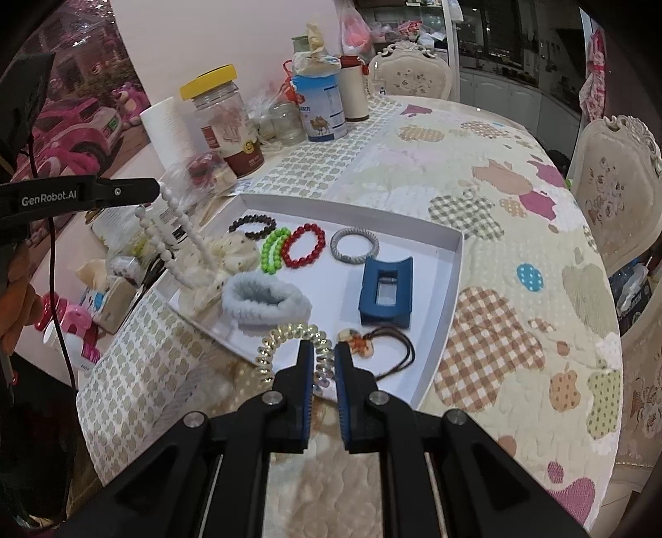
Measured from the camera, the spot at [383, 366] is 210 millimeters away.
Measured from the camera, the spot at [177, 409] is 220 millimeters away.
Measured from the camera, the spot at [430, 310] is 233 millimeters away.
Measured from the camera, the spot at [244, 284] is 240 millimeters away.
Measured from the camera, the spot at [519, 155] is 380 millimeters away.
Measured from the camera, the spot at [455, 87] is 1048 millimeters away.
